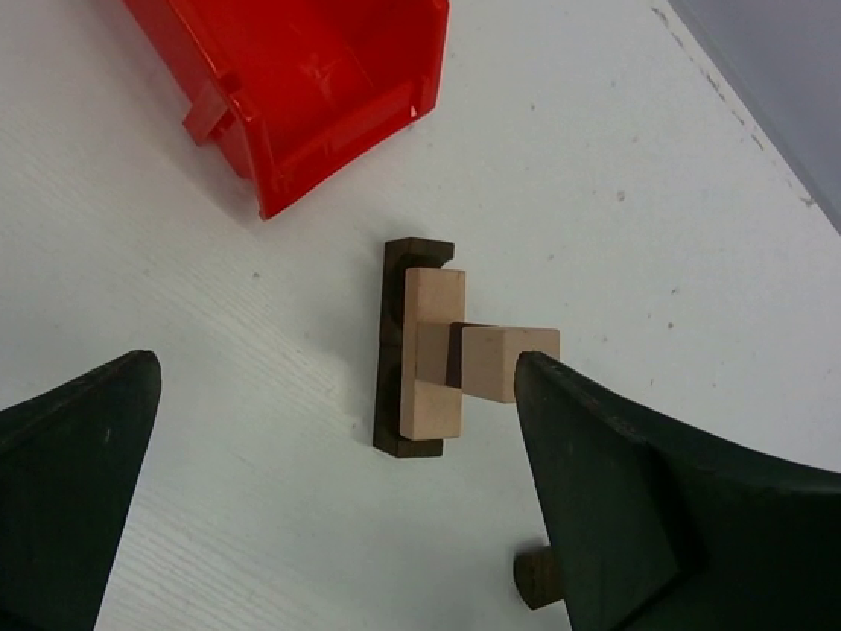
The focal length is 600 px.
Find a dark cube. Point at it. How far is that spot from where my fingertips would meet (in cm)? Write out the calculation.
Where the fingertips would meet: at (331, 393), depth ≈ 14.8 cm
Dark cube: at (533, 577), depth ≈ 38.5 cm
Ahead = object depth − fingertip depth = 38.5 − 14.8 = 23.7 cm
Right of the fingertips ≈ 11.9 cm
Down from the fingertips ≈ 16.0 cm
Total distance = √(ahead² + right² + down²) = √(23.7² + 11.9² + 16.0²) = 31.0 cm
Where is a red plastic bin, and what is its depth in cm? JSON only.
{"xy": [280, 47], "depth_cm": 32.7}
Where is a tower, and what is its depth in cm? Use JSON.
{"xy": [431, 351], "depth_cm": 29.8}
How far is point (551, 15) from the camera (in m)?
0.415
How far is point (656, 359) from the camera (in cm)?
45.4
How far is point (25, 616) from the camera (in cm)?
9.3
